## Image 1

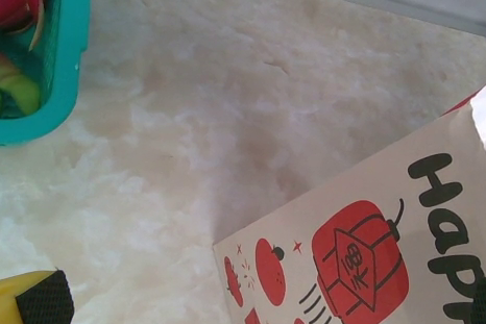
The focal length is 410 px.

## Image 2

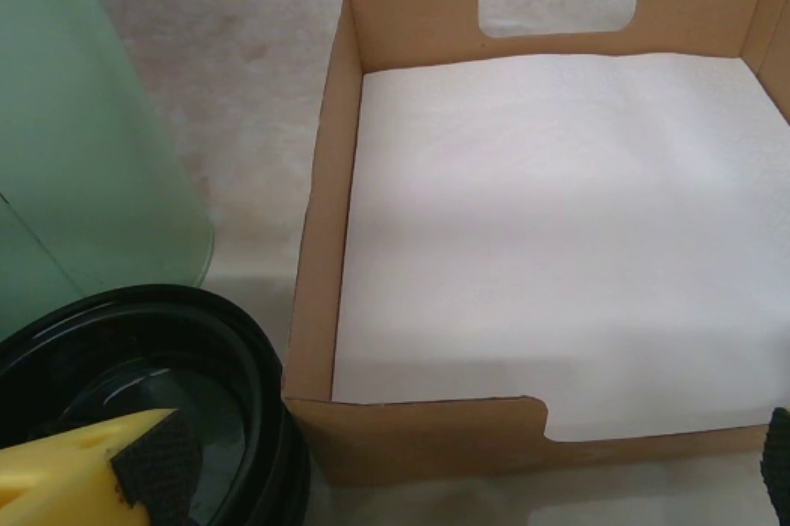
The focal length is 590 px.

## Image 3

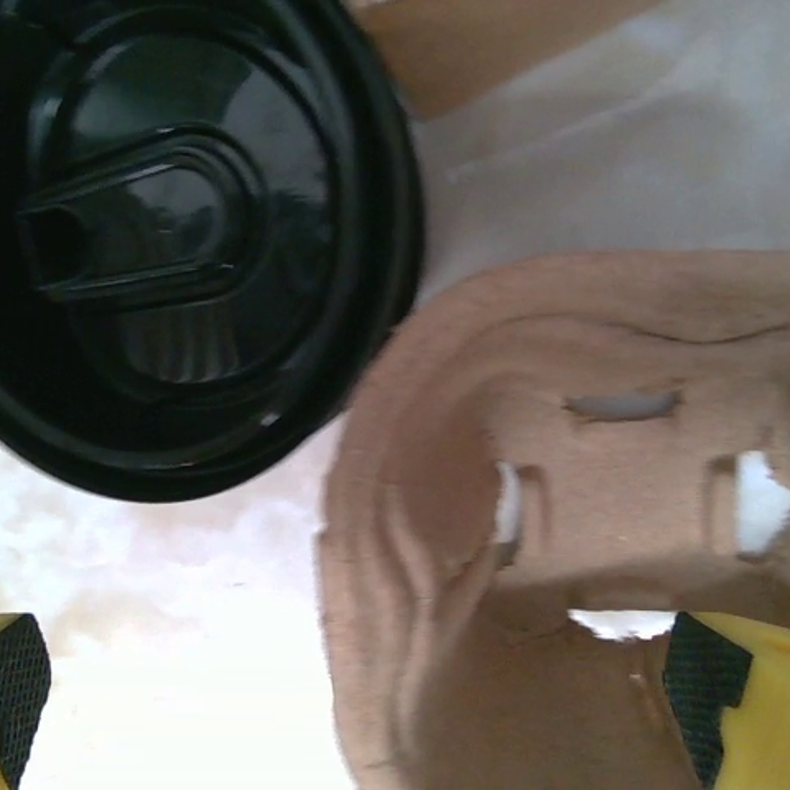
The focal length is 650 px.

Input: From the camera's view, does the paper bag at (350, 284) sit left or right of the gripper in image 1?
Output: Right.
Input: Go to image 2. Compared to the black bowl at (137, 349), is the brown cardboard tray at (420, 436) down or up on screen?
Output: Down.
